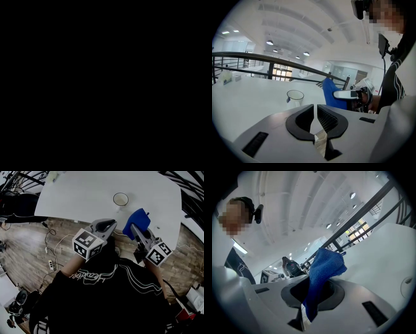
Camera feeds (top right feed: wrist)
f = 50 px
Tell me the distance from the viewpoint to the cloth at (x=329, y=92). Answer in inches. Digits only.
5.9
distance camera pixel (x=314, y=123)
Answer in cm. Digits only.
18.2
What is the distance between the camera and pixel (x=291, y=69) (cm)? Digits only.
580.0
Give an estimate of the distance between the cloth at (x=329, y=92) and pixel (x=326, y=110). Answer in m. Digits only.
0.079
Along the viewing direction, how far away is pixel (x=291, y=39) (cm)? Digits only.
344.7
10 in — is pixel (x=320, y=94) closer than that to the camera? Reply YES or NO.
NO
